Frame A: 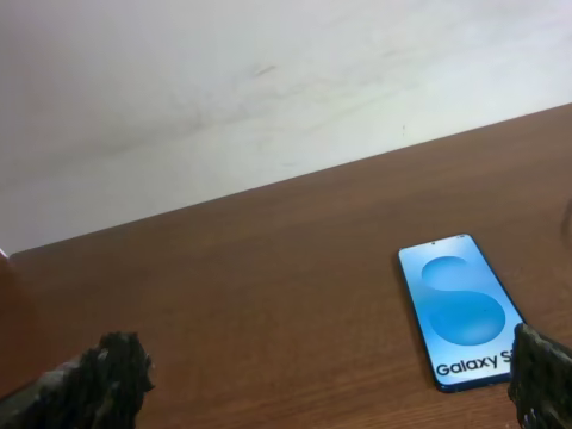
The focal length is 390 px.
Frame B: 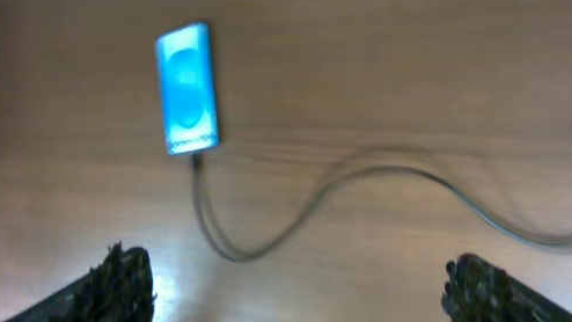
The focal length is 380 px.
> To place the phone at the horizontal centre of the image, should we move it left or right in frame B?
Right
